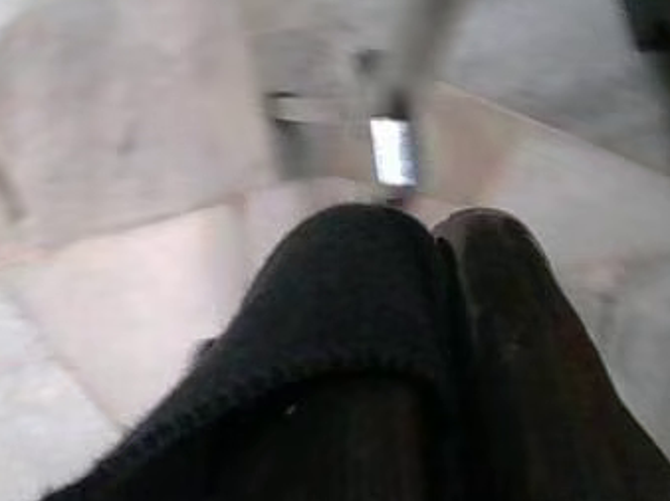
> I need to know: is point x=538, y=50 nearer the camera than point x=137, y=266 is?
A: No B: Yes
A
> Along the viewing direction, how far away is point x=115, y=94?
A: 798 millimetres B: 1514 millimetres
A
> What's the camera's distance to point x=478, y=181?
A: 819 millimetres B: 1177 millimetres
A
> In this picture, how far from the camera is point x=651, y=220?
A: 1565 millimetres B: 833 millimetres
B
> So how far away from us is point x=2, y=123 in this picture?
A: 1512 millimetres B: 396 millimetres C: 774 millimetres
C
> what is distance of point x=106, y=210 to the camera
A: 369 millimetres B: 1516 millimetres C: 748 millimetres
C
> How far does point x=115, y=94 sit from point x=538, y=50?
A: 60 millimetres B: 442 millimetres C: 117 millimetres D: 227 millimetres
B
